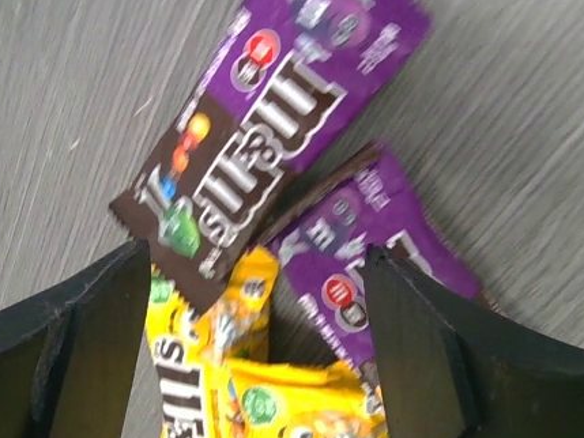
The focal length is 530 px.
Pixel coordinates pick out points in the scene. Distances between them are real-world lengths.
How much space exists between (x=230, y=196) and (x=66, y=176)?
0.361ft

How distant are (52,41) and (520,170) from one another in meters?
0.202

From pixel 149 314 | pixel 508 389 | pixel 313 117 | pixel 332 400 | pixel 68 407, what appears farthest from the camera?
pixel 149 314

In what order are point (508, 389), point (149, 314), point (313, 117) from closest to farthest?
point (508, 389), point (313, 117), point (149, 314)

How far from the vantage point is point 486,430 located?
7.0 cm

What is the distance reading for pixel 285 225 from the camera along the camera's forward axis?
18.6 centimetres

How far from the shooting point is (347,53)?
6.42 inches

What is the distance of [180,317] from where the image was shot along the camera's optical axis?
0.215 metres

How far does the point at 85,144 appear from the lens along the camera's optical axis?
24.1cm

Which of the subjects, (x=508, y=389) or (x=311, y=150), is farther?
(x=311, y=150)

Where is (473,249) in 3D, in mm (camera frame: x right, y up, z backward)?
(59, -10, -178)

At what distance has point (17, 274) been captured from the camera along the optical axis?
29.0cm

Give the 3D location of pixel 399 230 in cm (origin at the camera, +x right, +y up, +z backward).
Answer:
(3.4, -0.3, -17.0)

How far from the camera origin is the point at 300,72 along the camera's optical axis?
0.168m

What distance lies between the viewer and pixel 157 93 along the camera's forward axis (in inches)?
8.48

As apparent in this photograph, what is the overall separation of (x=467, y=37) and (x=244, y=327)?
5.04 inches

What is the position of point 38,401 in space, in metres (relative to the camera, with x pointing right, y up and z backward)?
(-0.037, -0.027, -0.077)

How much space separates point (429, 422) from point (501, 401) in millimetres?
31

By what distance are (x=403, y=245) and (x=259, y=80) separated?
0.233 ft

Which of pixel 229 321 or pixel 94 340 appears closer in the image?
pixel 94 340

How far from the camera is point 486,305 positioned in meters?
0.173

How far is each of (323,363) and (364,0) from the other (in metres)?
0.136
